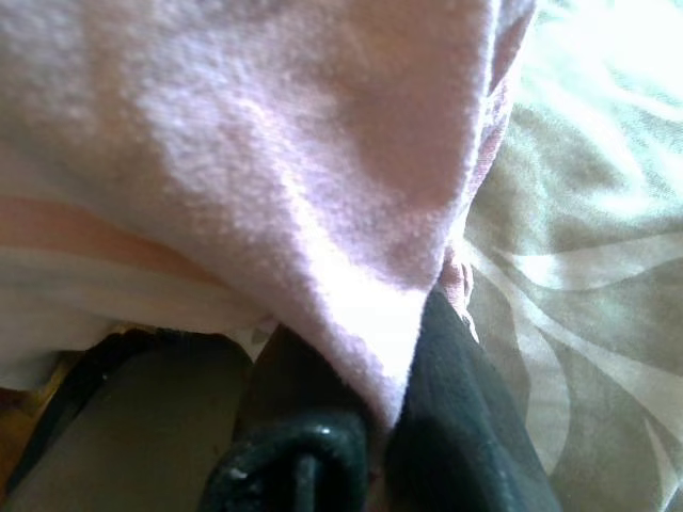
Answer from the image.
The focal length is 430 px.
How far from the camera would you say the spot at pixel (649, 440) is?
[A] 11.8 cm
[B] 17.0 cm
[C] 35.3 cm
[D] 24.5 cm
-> [A]
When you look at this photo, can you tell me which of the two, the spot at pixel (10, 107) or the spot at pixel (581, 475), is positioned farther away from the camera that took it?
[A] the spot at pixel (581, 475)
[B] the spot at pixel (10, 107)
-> [A]
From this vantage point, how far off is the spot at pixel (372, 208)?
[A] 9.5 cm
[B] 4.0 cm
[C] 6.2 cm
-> [C]
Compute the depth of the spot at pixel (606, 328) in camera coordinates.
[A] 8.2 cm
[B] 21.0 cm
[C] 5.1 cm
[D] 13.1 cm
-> [D]
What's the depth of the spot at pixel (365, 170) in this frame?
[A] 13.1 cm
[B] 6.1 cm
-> [B]
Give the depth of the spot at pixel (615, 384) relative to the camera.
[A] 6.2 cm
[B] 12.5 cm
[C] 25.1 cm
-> [B]
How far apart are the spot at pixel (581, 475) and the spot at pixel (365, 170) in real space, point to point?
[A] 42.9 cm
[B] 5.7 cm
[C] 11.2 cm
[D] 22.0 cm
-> [C]
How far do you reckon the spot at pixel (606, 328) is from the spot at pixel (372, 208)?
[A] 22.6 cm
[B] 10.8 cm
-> [B]
